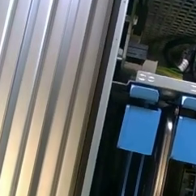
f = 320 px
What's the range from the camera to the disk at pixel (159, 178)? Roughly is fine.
7 inches.
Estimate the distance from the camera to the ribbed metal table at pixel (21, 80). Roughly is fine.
14 inches.
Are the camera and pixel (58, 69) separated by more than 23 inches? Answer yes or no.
No.
